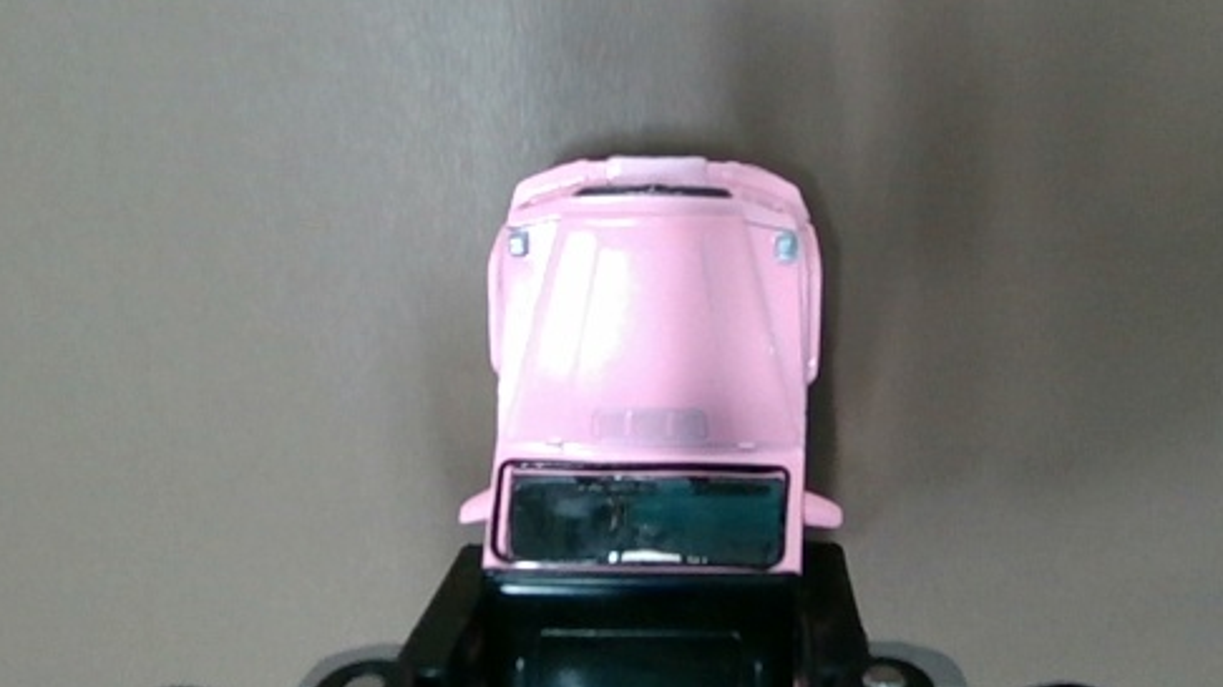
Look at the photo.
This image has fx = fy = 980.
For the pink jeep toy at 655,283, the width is 48 millimeters.
